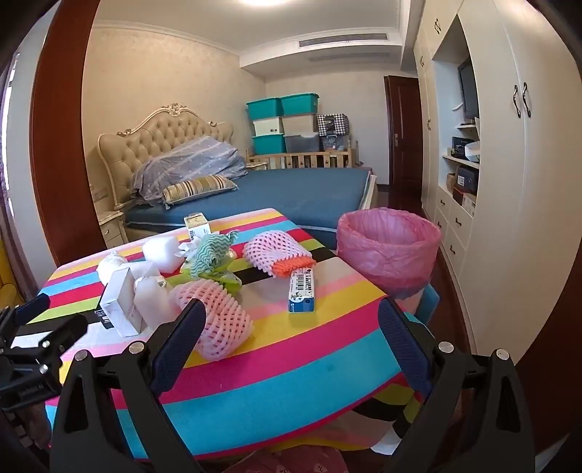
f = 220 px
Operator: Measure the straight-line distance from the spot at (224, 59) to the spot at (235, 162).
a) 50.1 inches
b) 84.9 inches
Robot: b
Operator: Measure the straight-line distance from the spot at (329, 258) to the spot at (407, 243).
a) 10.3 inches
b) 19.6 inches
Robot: a
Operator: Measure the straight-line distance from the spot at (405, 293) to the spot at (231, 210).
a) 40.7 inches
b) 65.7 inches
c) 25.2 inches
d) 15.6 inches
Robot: a
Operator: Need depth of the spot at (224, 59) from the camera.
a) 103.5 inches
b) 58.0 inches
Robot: a
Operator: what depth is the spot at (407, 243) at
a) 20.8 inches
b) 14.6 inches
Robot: a
